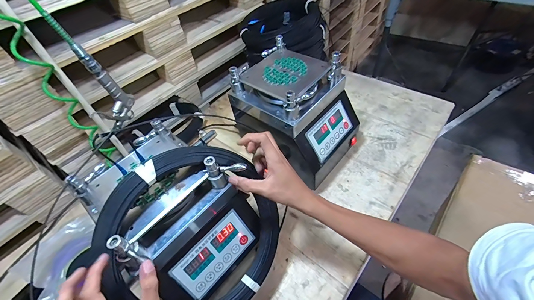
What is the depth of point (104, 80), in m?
0.478
